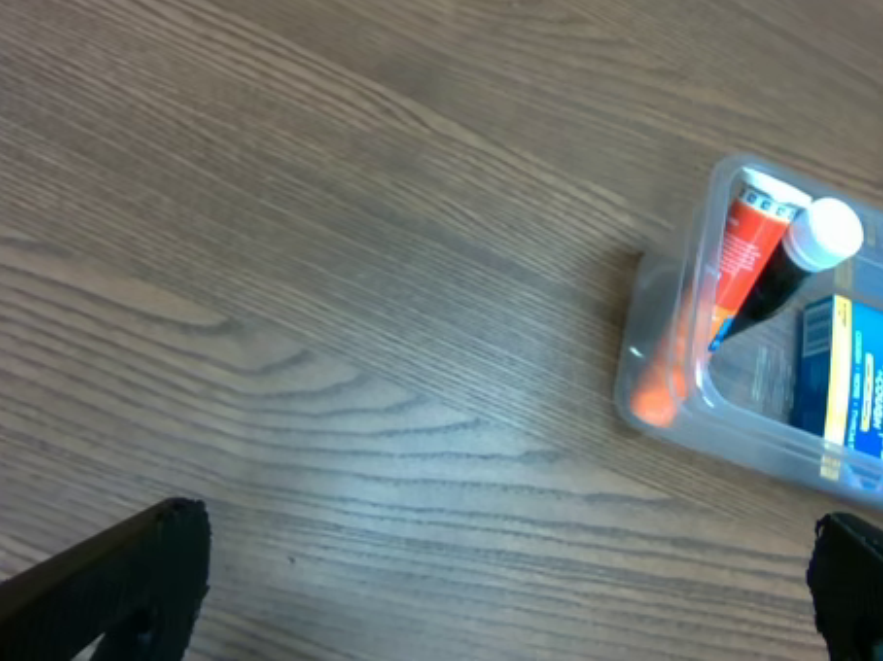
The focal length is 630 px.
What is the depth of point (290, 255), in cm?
32.6
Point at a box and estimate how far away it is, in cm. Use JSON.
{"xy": [866, 387], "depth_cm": 37.0}
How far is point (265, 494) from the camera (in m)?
0.291
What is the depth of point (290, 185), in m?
0.336
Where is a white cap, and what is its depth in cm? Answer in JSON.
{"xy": [823, 240], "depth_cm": 29.0}
